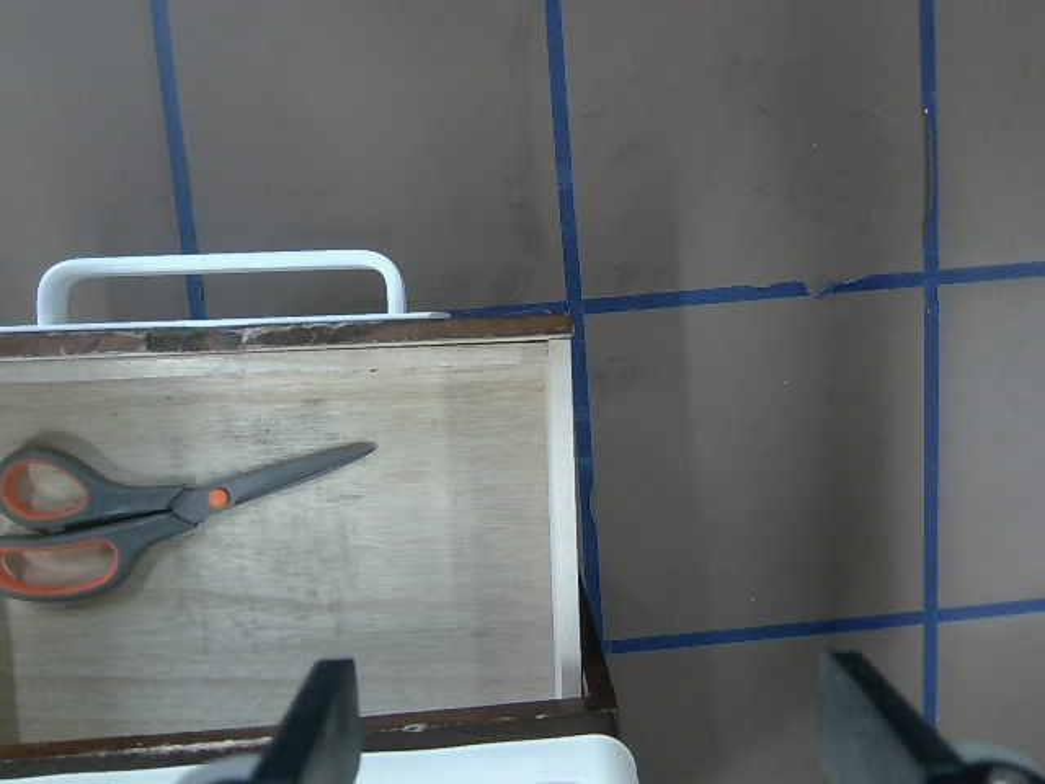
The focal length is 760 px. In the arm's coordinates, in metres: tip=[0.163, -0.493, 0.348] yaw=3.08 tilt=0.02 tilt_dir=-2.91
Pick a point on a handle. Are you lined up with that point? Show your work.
Handle: pixel (62, 276)
Where the gripper would land: (541, 467)
Offset right in the image ≈ -0.217 m
Offset up in the image ≈ 0.099 m
Image right, in the arm's axes = (cos(yaw), sin(yaw)) = (cos(3.08), sin(3.08)) = (-0.998, 0.062)
Image up, in the arm's axes = (-sin(yaw), cos(yaw)) = (-0.062, -0.998)
Move = offset right × image right + offset up × image up = -0.217 × (-0.998, 0.062) + 0.099 × (-0.062, -0.998) = (0.210, -0.112) m
Goal = tip + move = (0.163, -0.493) + (0.210, -0.112) = (0.373, -0.605) m
Distance to move = √(0.210² + (-0.112)²) = 0.238 m
Lined up (within 0.02 m)? 0.238 ≥ 0.02, so no
